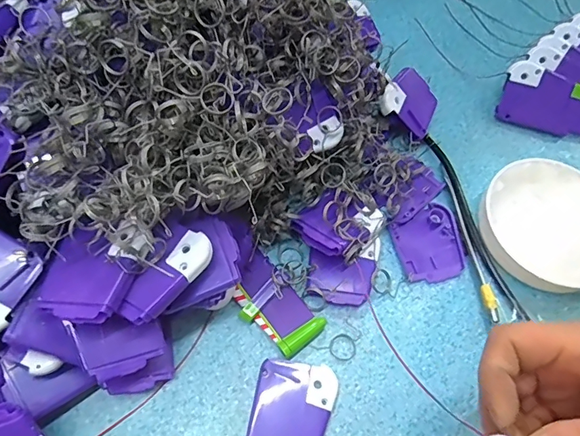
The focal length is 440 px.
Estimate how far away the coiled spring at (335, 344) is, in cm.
31.3
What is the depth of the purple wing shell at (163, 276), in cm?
25.5
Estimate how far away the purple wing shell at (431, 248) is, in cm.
34.8
